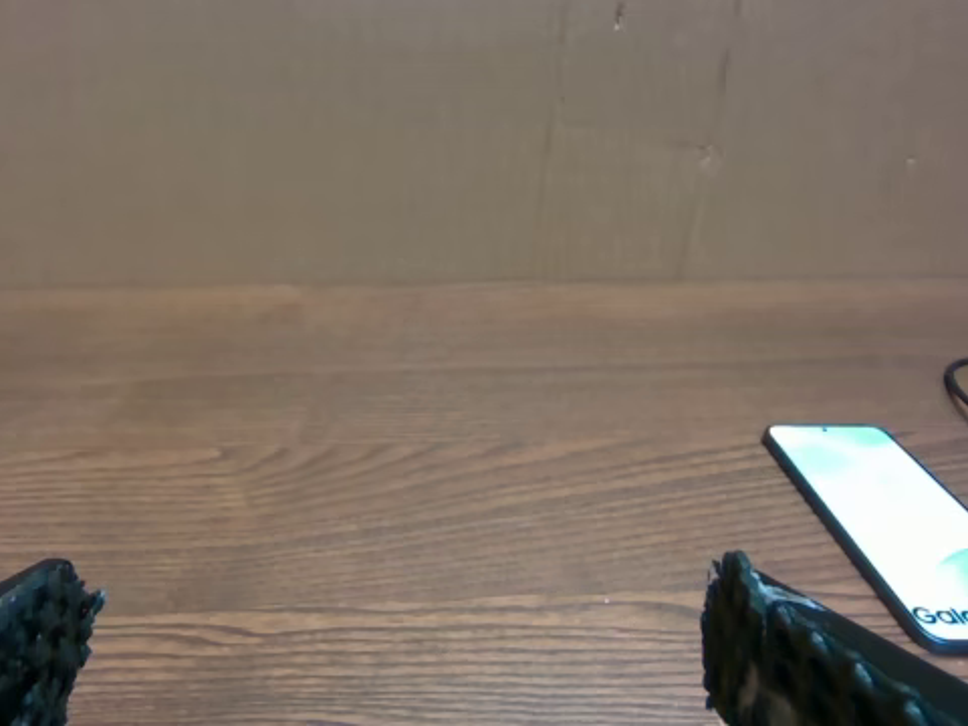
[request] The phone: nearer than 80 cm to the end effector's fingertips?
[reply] Yes.
